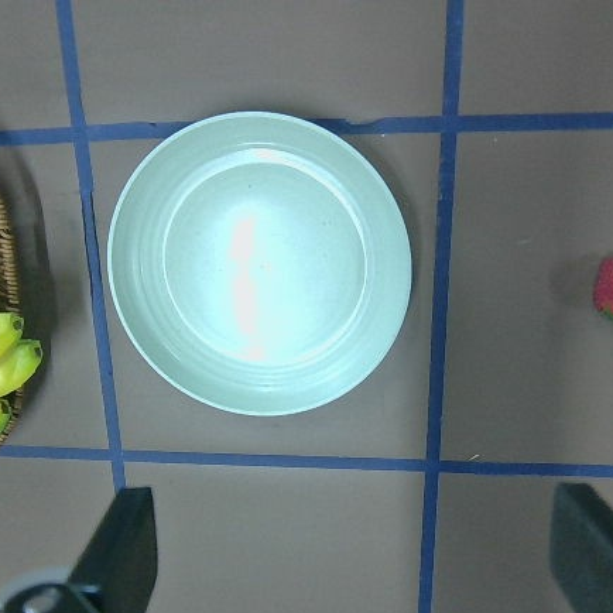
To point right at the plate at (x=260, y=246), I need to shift 0.048 m to the left and 0.040 m up.
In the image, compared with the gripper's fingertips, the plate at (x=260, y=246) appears higher.
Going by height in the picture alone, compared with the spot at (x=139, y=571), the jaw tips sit higher.
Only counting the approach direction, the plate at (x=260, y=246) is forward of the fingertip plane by 0.291 m.
